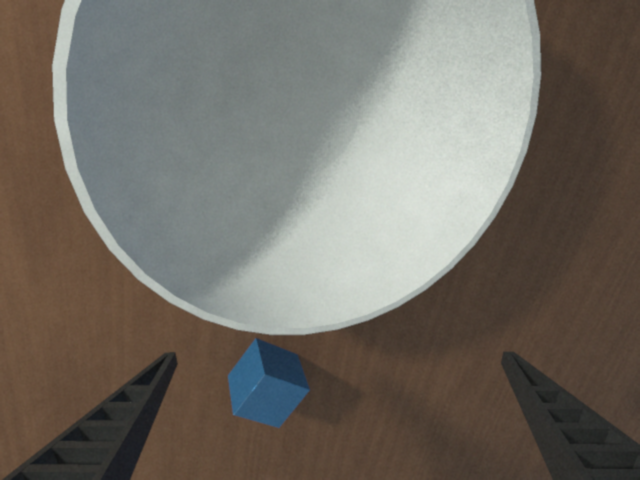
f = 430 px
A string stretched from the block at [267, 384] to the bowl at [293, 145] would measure 12 centimetres.
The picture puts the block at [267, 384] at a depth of 22 centimetres.
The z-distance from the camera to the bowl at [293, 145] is 19 centimetres.
